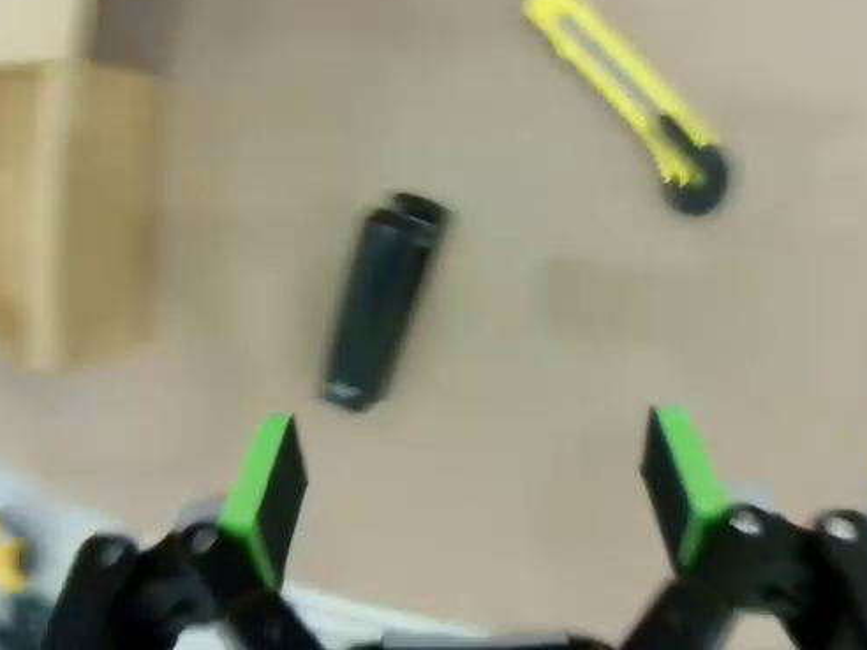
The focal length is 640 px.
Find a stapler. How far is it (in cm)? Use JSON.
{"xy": [379, 300], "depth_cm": 31.1}
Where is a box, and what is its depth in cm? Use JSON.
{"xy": [6, 157], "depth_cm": 41.4}
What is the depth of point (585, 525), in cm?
35.2
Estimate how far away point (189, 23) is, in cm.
37.1
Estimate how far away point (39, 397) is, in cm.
42.6
